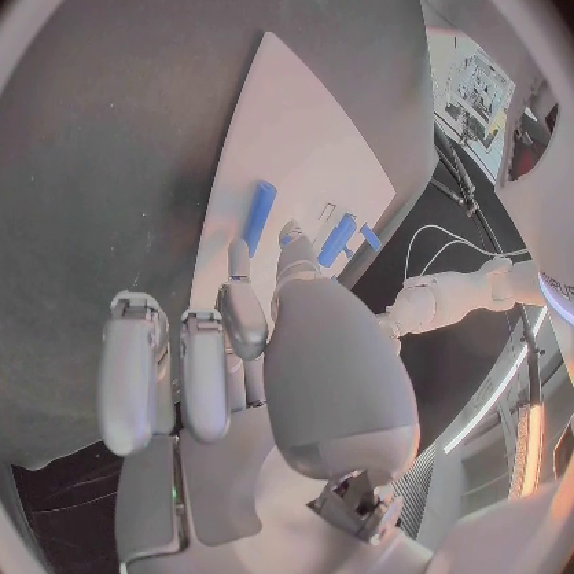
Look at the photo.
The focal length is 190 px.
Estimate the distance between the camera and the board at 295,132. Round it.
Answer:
11 centimeters
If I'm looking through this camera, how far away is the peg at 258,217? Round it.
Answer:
13 centimeters
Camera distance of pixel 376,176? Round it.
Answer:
24 centimeters
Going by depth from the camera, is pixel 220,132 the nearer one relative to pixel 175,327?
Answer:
yes
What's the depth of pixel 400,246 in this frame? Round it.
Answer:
69 centimeters
